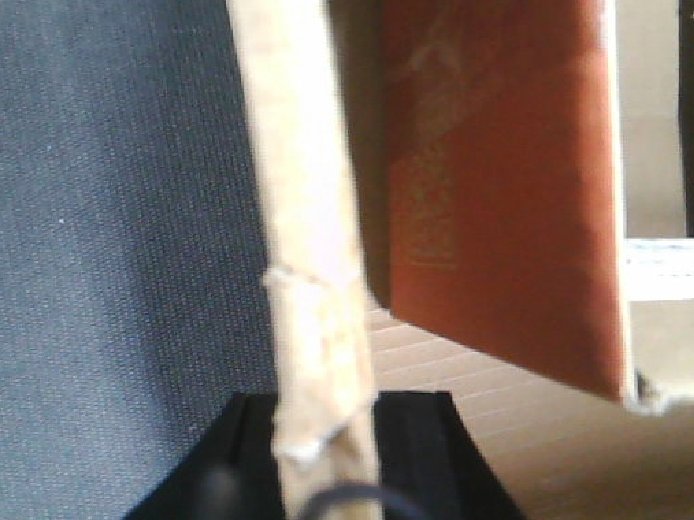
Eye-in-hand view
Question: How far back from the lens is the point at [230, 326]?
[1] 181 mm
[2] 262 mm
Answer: [2] 262 mm

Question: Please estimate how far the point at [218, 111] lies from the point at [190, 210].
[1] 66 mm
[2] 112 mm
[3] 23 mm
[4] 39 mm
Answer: [4] 39 mm

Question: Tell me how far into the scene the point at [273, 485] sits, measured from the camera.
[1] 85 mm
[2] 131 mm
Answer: [1] 85 mm

